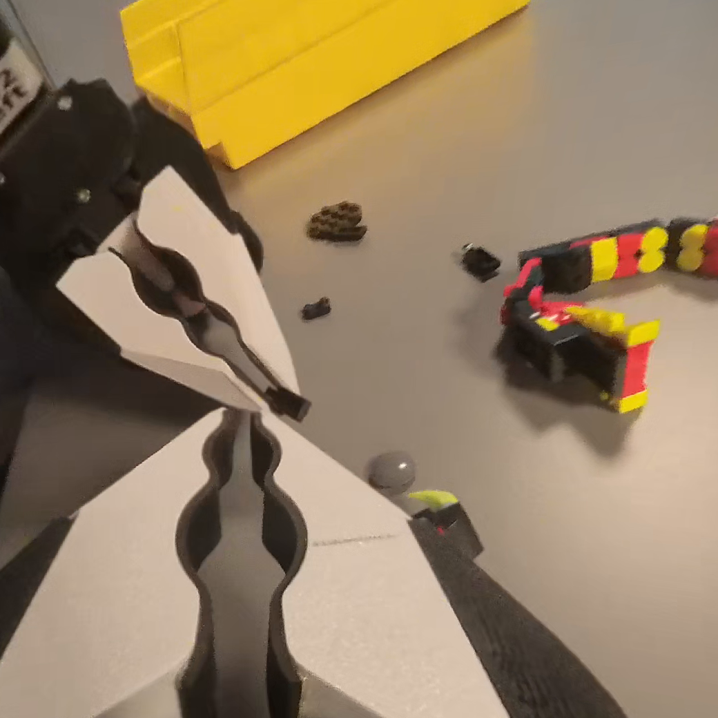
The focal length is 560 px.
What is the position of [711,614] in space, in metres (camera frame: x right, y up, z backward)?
(0.085, -0.065, -0.148)

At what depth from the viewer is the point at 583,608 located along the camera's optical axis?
0.154 m

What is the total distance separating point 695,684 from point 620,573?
0.100ft

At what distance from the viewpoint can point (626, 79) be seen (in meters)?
0.385

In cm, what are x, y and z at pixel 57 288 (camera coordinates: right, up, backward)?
(-11.8, 2.7, -20.8)

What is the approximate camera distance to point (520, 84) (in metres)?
0.424

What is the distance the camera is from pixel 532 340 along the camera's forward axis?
21.3cm

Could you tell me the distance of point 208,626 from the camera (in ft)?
0.227

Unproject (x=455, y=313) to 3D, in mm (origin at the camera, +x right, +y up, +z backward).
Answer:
(38, 16, -262)

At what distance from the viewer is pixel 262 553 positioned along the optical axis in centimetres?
18.5

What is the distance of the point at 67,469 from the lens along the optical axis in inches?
9.49

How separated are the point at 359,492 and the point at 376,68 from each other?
446mm

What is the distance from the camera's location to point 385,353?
25.3 cm

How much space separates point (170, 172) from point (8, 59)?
6.4cm

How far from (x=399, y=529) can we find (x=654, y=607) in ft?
0.317

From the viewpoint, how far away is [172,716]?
0.060m
